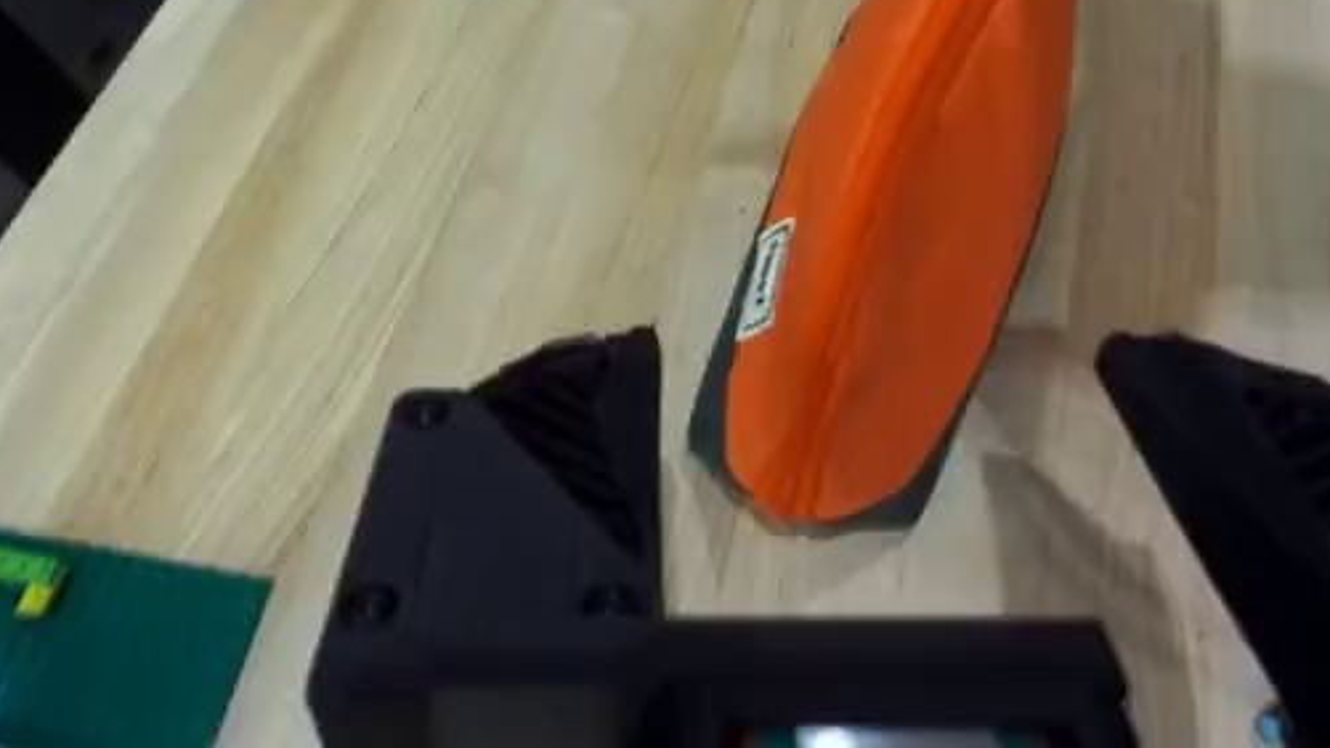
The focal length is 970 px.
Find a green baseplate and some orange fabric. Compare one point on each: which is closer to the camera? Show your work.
Green baseplate: at (112, 672), depth ≈ 29.8 cm
Orange fabric: at (930, 123), depth ≈ 25.8 cm
Depths: 25.8 < 29.8
Answer: orange fabric
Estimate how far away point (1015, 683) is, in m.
0.104
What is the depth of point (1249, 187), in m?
0.343
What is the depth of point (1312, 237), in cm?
33.1
